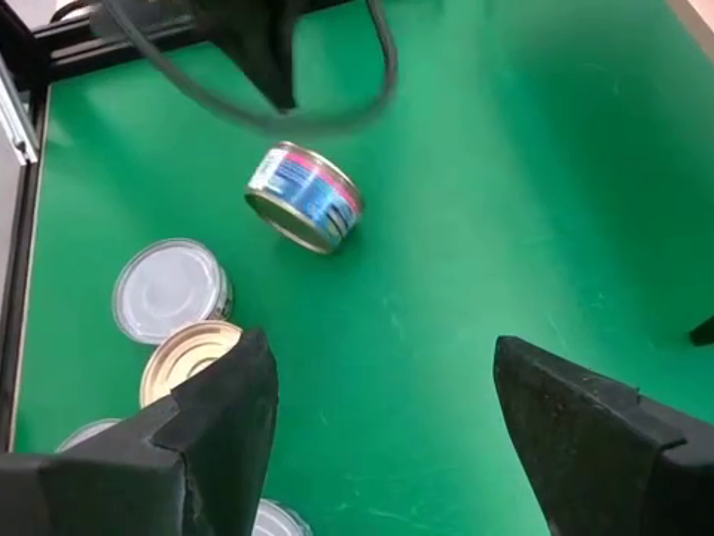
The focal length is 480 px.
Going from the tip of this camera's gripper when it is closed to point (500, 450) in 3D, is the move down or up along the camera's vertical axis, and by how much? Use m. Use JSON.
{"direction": "down", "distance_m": 0.099}

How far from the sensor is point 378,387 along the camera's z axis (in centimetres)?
34.0

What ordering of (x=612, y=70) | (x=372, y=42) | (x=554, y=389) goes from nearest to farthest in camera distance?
(x=554, y=389) < (x=612, y=70) < (x=372, y=42)

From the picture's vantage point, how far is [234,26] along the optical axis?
0.910 ft

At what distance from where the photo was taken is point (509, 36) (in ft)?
1.530

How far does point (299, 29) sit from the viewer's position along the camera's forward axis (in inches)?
19.99

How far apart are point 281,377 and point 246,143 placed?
227 mm

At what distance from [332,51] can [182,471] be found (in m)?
0.496

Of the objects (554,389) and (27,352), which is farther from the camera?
(27,352)

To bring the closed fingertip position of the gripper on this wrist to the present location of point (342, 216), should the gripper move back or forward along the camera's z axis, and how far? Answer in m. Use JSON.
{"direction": "forward", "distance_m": 0.237}

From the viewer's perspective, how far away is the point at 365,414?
33.4 centimetres

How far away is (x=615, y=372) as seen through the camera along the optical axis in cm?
32.5

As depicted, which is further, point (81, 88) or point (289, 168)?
point (81, 88)

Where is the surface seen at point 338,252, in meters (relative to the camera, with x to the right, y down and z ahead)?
(-0.015, -0.013, 0.391)

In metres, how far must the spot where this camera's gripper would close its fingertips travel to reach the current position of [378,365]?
0.243

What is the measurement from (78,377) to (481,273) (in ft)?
1.066

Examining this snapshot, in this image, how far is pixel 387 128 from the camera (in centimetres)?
43.8

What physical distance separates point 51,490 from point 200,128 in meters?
0.476

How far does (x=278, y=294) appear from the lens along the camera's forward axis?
38.2cm

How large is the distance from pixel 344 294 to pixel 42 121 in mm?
392

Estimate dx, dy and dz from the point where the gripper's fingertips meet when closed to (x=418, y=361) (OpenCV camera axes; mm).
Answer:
(36, 47, 236)

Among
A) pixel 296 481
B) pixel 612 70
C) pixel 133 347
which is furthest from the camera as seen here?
pixel 612 70

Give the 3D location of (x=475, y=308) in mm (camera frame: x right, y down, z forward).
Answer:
(86, 30, 356)

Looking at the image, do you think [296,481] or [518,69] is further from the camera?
[518,69]

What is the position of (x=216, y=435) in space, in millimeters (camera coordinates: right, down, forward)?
(-21, 25, 70)

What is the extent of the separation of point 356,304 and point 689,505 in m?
0.315

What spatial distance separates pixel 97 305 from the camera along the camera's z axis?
1.307 ft
